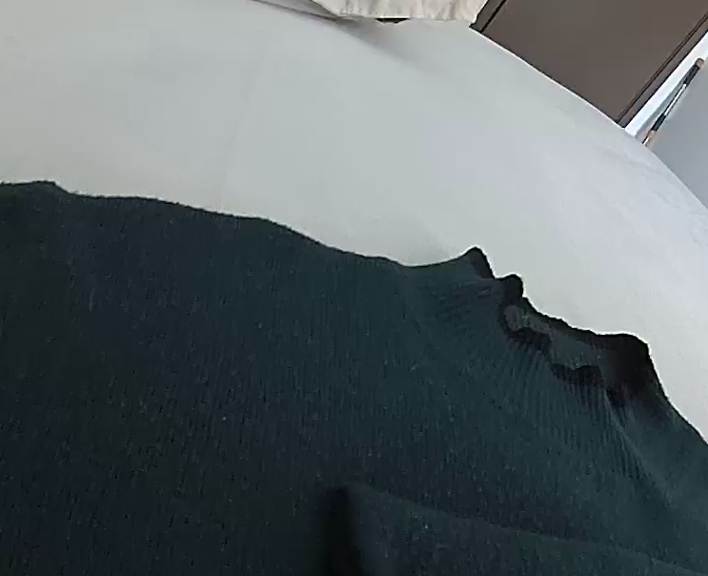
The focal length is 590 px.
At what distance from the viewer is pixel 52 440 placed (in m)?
0.109

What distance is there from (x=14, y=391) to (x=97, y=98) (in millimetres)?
189

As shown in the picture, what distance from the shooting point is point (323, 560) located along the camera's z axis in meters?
0.119

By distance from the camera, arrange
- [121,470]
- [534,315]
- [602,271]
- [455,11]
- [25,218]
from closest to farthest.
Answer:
[121,470]
[25,218]
[534,315]
[602,271]
[455,11]

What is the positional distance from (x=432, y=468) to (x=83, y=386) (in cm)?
9.5

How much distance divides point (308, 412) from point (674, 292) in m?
0.429

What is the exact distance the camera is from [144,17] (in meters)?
0.365

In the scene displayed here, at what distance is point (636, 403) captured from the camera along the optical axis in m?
0.247

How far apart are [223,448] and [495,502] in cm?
8.1

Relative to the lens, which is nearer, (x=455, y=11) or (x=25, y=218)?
(x=25, y=218)

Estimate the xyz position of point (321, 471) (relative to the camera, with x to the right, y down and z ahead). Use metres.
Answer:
(-0.008, 0.045, 0.140)

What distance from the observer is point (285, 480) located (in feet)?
0.436

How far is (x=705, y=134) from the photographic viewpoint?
7.021 ft

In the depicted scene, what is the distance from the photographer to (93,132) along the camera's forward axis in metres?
0.231

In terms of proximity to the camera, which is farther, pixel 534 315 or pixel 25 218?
pixel 534 315

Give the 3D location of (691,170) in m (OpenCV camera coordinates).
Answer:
(1.384, -0.576, 2.165)

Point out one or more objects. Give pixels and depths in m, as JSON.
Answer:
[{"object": "ruffled collar", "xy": [554, 334], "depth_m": 0.245}, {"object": "sweater", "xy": [30, 453], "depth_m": 0.104}]

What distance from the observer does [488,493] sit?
0.523 ft
